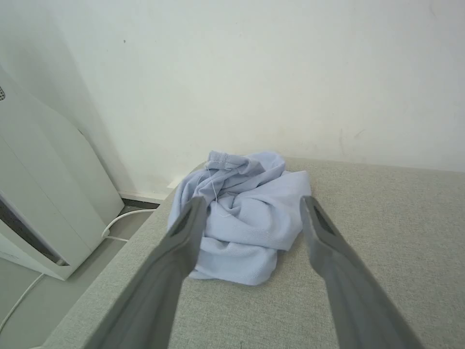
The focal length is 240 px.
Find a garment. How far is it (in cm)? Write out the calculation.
Pixel: (243, 218)
Endpoints: (230, 281), (245, 155)
Size in the image = √((245 − 230)² + (281 − 155)²) = 127 px
Actual size ≈ 13.5 cm
Distance = focal length × actual size / size in the image = 240 × 13.5 / 127 = 25.5 cm
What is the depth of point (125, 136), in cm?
80.1
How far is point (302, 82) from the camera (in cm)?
52.3
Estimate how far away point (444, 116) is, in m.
0.474
